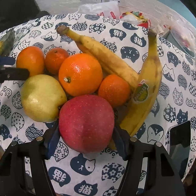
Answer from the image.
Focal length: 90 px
**Question:** Can you tell me which is farther away, the yellow pear @ (41,98) or the point at (50,53)?
**Answer:** The point at (50,53)

**Question:** Not the pixel distance, the real one: how far is the red apple @ (87,122) from the yellow pear @ (41,98)?
**Answer:** 0.061 meters

**Question:** What distance separates the point at (38,98) from the camera?
**Answer:** 0.094 meters

**Question:** From the camera, how far is the point at (8,69)?
**Answer:** 0.070 meters

